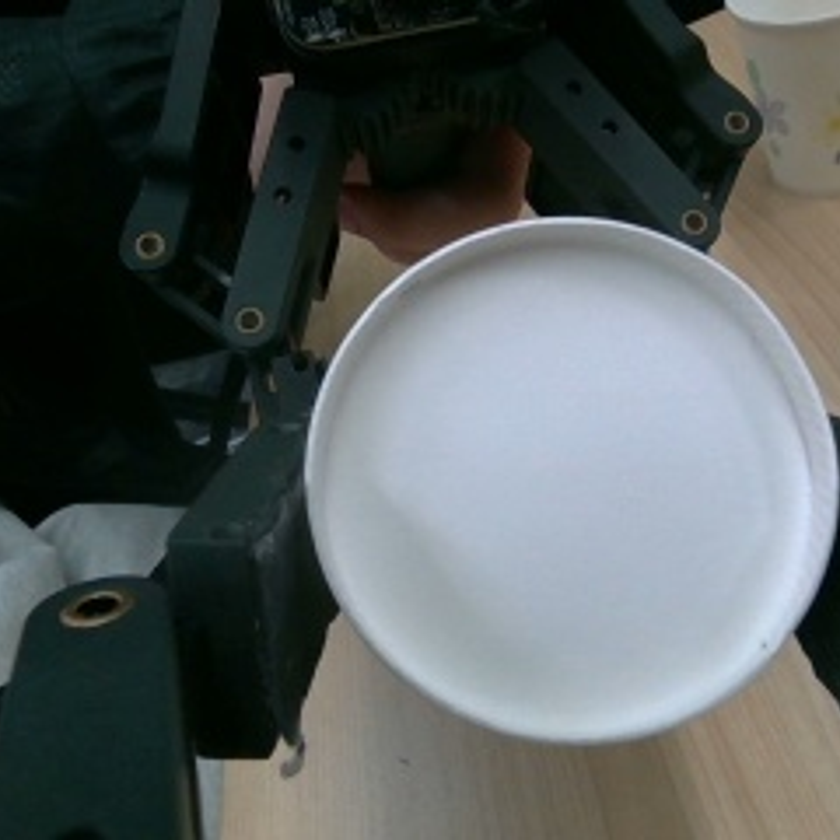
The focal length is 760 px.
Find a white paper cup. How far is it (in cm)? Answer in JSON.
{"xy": [575, 481], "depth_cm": 7.4}
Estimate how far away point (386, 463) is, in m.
0.07
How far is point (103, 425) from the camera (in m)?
0.40
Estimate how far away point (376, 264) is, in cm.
41.0
